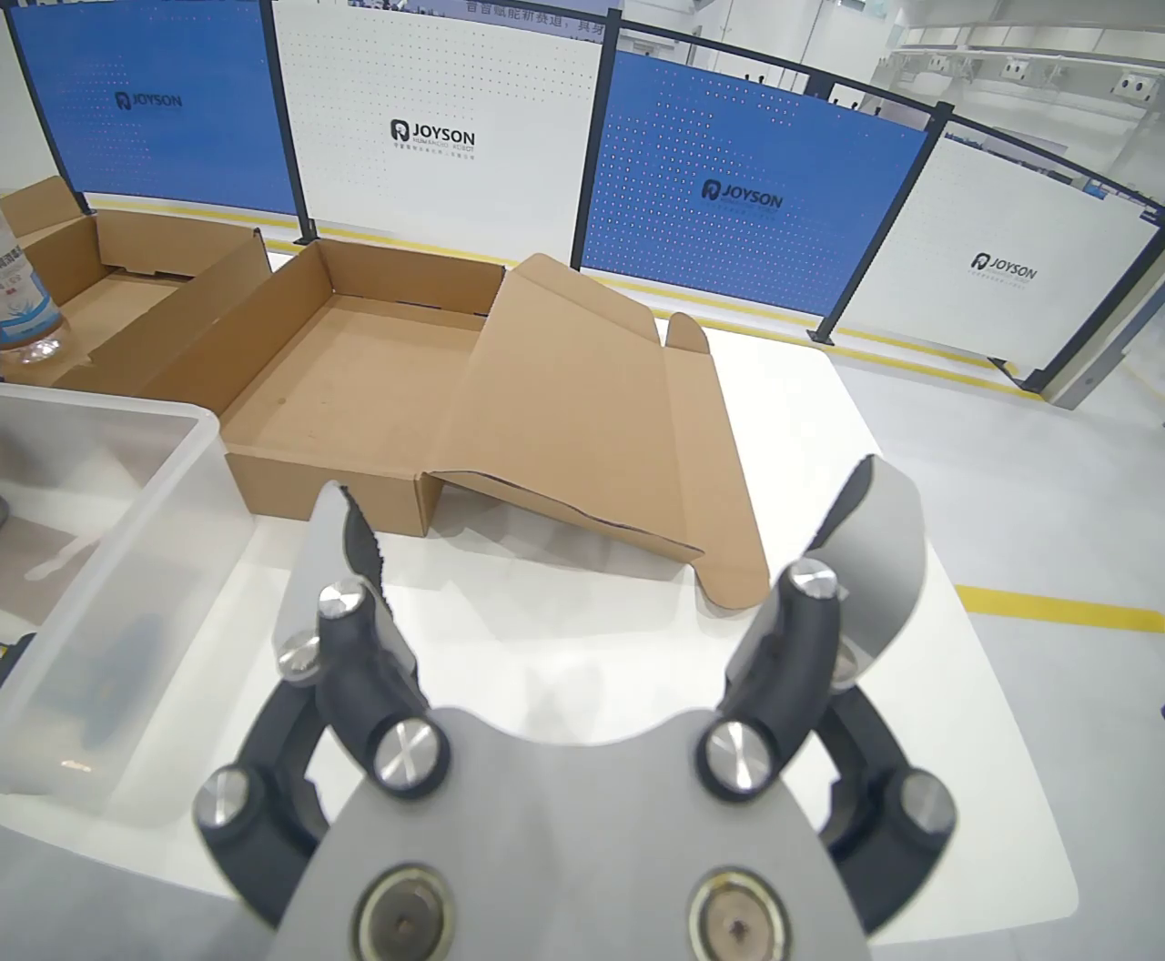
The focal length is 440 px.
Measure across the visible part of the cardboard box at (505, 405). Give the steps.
Actual size ≈ 48.0 cm
Endpoints: (197, 342), (736, 452)
Size in pixels = √((736 - 197)² + (452 - 342)²) = 550 px
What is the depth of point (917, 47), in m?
2.223
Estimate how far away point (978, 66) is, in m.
2.194
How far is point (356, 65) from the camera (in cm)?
181.0
